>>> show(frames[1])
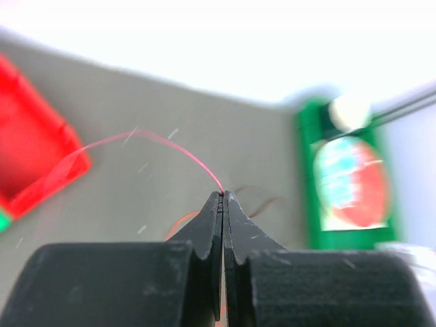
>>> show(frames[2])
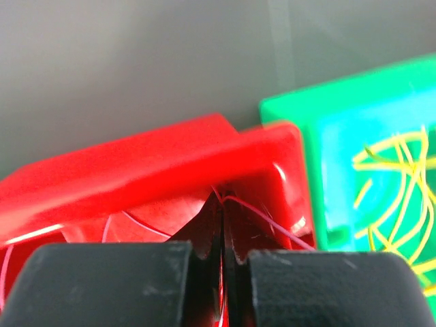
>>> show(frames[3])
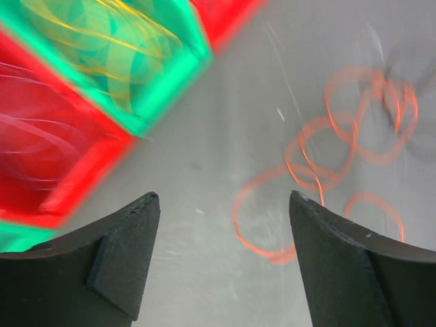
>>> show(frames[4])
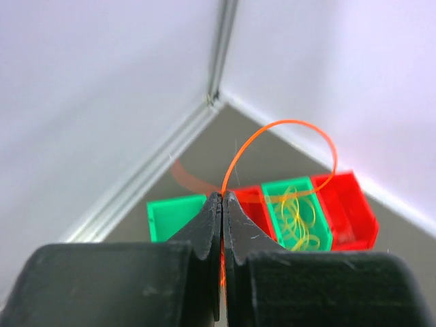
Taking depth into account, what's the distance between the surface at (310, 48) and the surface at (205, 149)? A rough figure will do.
13 inches
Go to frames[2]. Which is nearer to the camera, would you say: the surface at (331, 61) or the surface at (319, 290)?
The surface at (319, 290)
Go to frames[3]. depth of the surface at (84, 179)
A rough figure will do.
10 inches
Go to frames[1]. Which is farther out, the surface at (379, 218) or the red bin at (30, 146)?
The surface at (379, 218)
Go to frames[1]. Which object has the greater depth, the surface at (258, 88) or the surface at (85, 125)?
The surface at (258, 88)
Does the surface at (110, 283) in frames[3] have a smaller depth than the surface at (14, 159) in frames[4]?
Yes
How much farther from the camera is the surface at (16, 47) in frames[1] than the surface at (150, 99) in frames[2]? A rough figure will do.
12 inches
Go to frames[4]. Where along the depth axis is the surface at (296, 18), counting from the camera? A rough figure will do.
21 inches
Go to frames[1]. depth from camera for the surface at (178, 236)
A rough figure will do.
3 inches
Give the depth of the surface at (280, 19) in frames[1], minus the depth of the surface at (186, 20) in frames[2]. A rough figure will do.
13 inches
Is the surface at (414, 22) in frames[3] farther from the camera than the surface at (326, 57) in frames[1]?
No
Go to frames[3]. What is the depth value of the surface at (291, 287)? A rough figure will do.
14 inches
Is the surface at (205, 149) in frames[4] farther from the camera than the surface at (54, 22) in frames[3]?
Yes
